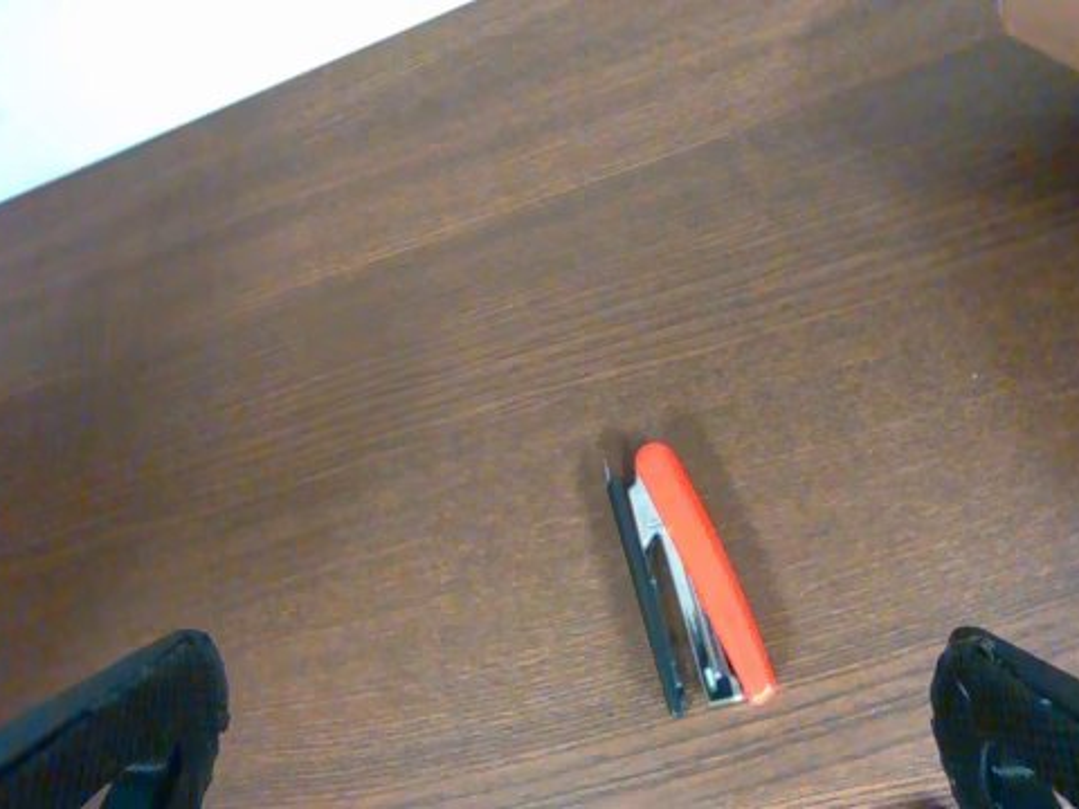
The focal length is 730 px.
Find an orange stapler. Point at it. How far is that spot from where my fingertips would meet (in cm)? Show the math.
Where the fingertips would meet: at (578, 665), depth: about 9.5 cm
Orange stapler: at (671, 542), depth: about 28.1 cm
Ahead = object depth - fingertip depth = 28.1 - 9.5 = 18.6 cm
Right of the fingertips: about 3.4 cm
Down from the fingertips: about 1.8 cm
Straight-line distance = sqrt(ahead^2 + right^2 + down^2) = sqrt(18.6^2 + 3.4^2 + 1.8^2) = 19.0 cm
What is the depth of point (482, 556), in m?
0.320
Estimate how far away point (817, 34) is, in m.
0.352
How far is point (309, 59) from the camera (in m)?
0.431
